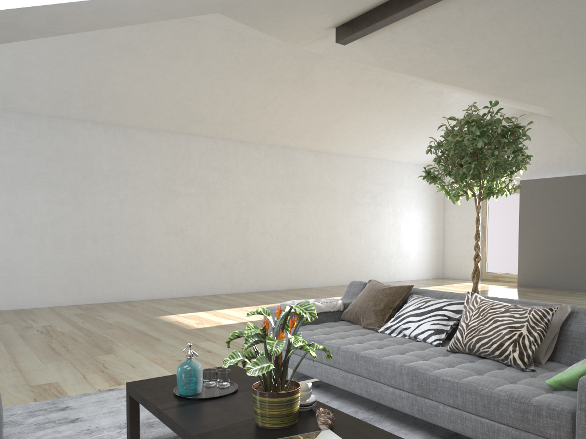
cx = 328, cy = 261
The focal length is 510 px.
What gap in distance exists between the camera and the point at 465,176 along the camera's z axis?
3.53 meters

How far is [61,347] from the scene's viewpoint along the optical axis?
4.80 meters

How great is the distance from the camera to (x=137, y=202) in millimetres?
8155

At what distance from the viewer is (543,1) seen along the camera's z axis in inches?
198

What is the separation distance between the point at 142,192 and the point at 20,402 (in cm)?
548

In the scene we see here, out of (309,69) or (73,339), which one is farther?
(309,69)

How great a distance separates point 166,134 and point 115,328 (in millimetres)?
3893

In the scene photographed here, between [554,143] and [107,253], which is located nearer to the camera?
[107,253]

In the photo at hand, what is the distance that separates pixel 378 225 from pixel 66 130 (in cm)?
644

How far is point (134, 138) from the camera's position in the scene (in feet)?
26.5

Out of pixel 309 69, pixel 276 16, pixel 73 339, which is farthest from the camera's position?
pixel 309 69

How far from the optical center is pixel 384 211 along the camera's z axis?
11492mm

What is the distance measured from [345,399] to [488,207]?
968 cm

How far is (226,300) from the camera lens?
820cm

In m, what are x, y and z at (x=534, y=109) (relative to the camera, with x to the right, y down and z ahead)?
(3.37, -2.48, 8.28)

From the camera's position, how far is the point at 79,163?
25.0 feet

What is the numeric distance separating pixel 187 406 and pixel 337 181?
8789mm

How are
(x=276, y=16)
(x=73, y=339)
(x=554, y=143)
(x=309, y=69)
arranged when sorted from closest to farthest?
(x=276, y=16) → (x=73, y=339) → (x=309, y=69) → (x=554, y=143)

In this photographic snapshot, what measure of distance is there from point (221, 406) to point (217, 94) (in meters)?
6.50

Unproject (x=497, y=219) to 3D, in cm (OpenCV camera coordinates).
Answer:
(394, -99, 1180)

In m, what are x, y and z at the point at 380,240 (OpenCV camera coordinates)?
(1.19, -0.48, 11.47)

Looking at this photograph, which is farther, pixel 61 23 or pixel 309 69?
pixel 309 69

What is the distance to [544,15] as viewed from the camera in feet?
17.1
